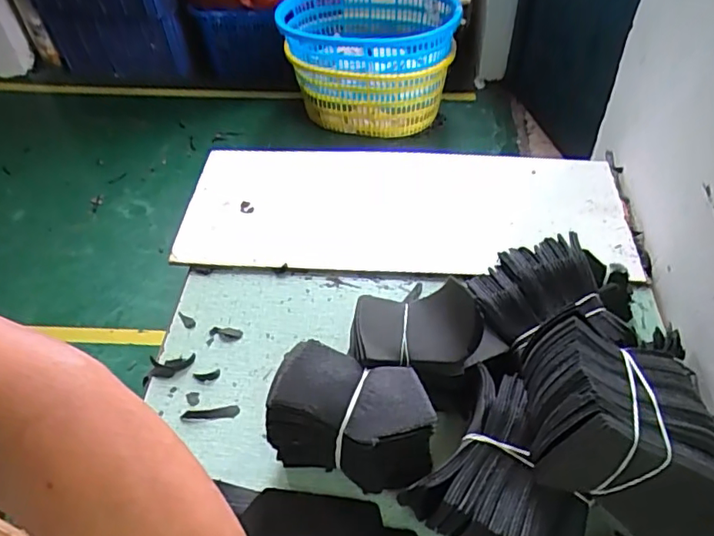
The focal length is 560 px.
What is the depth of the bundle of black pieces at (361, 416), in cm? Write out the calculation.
Opposite edges: (266, 396), (429, 444)
Physical span ≈ 14.8 cm
Span in pixels = √((429 - 266)² + (444 - 396)²) = 170 px
Depth = focal length × physical span / span in pixels = 560 × 14.8 / 170 = 48.8 cm
